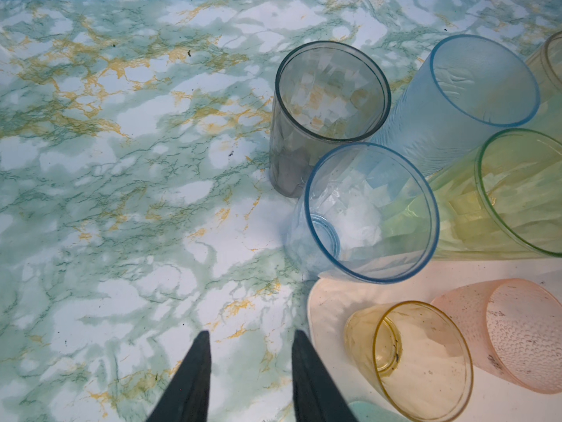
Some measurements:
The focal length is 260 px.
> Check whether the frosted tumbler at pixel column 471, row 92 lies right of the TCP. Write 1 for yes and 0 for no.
1
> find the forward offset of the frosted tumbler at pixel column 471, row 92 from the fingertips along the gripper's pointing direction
18.7 centimeters
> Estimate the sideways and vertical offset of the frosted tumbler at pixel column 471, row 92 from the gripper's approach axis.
right 20.4 centimeters, up 5.7 centimeters
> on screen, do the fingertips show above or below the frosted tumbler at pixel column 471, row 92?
below
